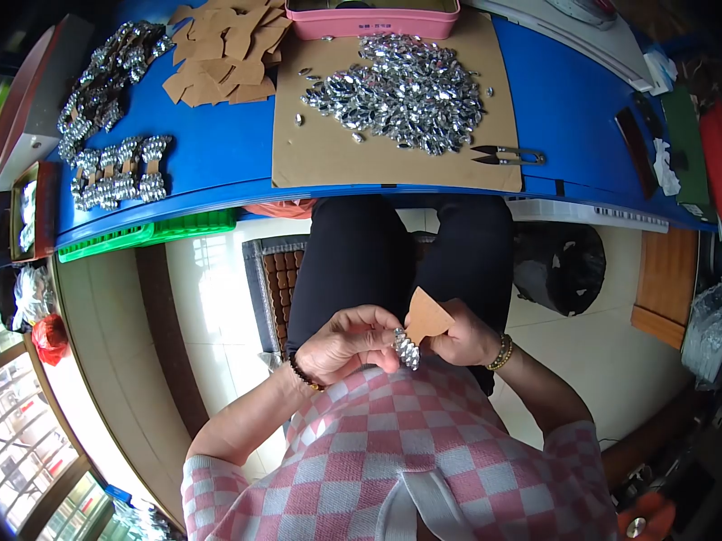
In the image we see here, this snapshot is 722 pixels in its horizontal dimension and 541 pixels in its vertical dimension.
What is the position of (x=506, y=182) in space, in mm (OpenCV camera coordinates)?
(170, -104, 280)

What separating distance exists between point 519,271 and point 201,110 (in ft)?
3.026

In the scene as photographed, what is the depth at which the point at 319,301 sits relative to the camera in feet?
1.405

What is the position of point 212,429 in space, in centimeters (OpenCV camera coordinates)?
(-17.5, 18.4, 25.1)

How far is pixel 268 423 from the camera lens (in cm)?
26.9

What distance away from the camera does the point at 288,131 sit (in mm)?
273

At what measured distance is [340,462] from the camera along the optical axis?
165mm

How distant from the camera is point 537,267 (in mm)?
707

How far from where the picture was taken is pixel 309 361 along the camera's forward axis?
269mm

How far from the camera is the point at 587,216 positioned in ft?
1.349

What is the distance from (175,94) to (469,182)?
15.44 inches

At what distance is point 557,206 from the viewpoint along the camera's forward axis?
1.701 ft

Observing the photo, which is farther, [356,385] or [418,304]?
[356,385]

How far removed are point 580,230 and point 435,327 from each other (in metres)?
0.847

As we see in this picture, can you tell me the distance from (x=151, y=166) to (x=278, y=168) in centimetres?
17.9

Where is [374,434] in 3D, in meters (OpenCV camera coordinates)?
(0.011, 0.131, 0.193)

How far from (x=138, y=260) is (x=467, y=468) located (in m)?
1.336

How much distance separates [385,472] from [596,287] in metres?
0.962

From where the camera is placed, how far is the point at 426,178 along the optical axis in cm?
27.8
